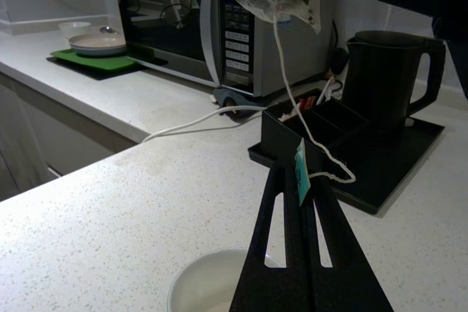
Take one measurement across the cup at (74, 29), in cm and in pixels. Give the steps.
Physical span ~ 10.1 cm
Edges: (61, 31), (89, 28)
Span in pixels = sqrt((89 - 61)**2 + (31 - 28)**2) = 28 px
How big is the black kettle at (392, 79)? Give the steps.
Physical span ~ 18.6 cm
Edges: (386, 139), (398, 32)
Span in pixels = sqrt((398 - 386)**2 + (139 - 32)**2) = 108 px
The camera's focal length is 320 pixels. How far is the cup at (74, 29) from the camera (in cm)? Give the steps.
Distance = focal length * physical span / span in pixels = 320 * 10.1 / 28 = 115.4 cm
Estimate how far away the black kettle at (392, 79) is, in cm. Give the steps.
Distance = focal length * physical span / span in pixels = 320 * 18.6 / 108 = 55.1 cm
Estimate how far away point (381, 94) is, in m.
0.572
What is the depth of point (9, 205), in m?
0.440
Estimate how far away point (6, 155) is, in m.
1.392
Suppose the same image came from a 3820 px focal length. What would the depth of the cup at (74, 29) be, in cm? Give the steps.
Distance = focal length * physical span / span in pixels = 3820 * 10.1 / 28 = 1377.9 cm
